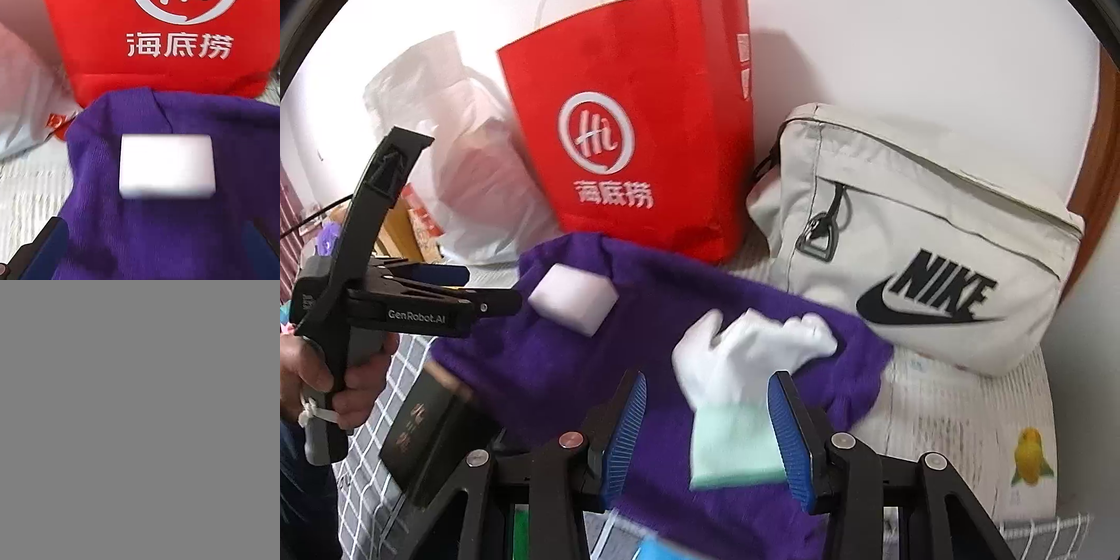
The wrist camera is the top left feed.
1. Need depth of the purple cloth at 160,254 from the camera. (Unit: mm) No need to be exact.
193 millimeters.
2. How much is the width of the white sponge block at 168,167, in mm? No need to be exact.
56 millimeters.
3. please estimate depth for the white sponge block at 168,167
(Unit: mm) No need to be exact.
199 millimeters.
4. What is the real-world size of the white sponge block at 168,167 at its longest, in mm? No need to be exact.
81 millimeters.
